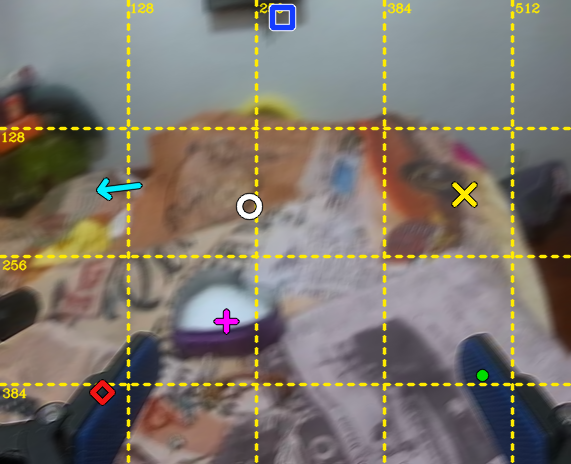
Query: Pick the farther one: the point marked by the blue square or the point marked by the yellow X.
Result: the point marked by the blue square
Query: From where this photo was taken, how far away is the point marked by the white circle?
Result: 674 mm
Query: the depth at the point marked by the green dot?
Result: 90 mm
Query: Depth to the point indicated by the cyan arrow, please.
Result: 1082 mm
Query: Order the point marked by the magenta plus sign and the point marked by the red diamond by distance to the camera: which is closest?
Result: the point marked by the red diamond
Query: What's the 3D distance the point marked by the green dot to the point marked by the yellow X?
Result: 636 mm
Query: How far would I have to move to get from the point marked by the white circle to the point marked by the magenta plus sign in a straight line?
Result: 390 mm
